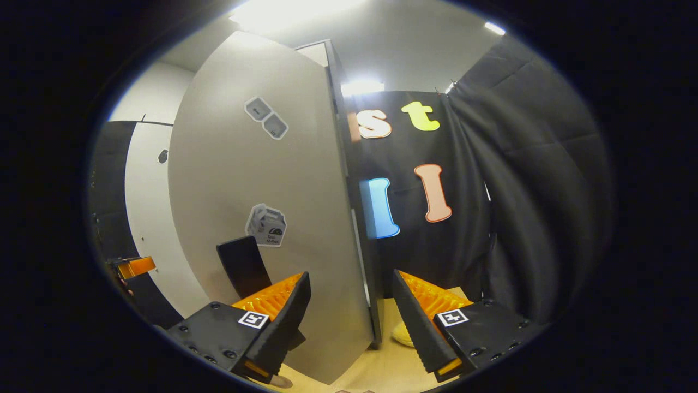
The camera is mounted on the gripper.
At what distance from the camera does the spot at pixel (400, 169) appear? Roughly is fine. 784 millimetres
I need to know which is nearer the camera, the spot at pixel (335, 88) or the spot at pixel (397, 184). the spot at pixel (335, 88)
Looking at this photo, what's the depth of the spot at pixel (239, 305)? Roughly is fine. 73 millimetres
What's the length of the vector from the spot at pixel (239, 305) to the spot at pixel (397, 184)? Roughly is fine. 773 millimetres
